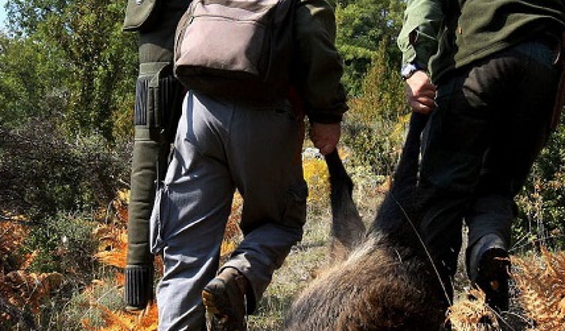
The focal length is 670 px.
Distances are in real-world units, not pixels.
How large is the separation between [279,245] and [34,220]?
332 cm

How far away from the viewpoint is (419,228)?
3.00 metres

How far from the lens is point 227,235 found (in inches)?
196

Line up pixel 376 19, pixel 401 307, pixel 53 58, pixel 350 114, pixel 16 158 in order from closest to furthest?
1. pixel 401 307
2. pixel 16 158
3. pixel 350 114
4. pixel 53 58
5. pixel 376 19

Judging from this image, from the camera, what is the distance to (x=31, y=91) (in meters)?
20.0

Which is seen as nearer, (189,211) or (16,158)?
(189,211)

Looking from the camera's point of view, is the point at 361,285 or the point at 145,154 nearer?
the point at 361,285

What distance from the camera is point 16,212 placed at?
615 cm

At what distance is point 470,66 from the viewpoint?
335 cm

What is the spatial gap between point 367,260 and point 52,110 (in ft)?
39.2

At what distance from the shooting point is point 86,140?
741cm

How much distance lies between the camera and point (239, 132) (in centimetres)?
306

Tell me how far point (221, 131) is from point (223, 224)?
0.45 metres

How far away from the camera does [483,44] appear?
10.8 ft

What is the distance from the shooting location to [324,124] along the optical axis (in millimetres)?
3263

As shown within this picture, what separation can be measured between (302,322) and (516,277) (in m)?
1.12

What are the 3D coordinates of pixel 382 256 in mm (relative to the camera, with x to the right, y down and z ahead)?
(438, 399, 2902)

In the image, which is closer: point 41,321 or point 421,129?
point 421,129

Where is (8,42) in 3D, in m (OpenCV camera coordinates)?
(-9.33, -4.19, 24.86)

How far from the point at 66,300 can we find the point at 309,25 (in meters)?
2.65

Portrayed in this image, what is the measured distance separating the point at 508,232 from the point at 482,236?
23 centimetres

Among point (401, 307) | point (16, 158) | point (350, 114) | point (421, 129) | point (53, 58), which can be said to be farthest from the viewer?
point (53, 58)

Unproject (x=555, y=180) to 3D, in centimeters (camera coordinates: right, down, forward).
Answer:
(219, 11, 518)
